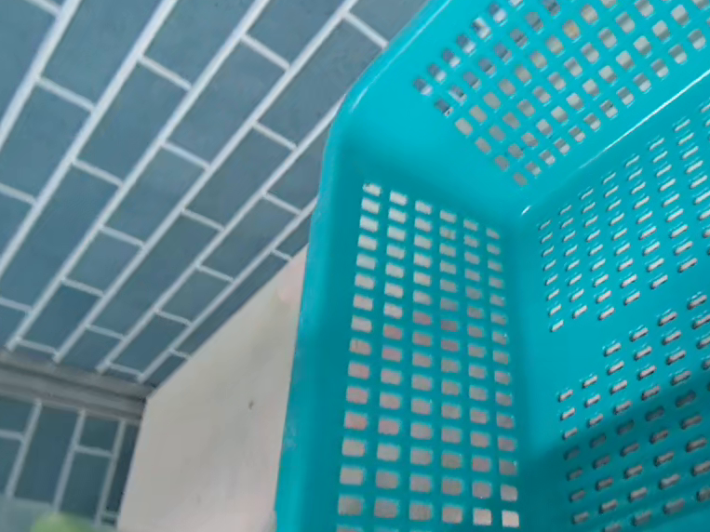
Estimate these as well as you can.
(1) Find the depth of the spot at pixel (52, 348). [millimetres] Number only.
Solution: 834
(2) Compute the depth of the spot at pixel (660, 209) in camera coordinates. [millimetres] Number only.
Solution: 272
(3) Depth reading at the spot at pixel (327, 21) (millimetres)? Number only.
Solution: 496
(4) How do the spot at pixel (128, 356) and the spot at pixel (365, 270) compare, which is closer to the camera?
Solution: spot at pixel (365, 270)
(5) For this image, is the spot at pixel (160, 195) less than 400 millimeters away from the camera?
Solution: No
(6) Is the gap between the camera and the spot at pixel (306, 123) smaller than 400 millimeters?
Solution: No
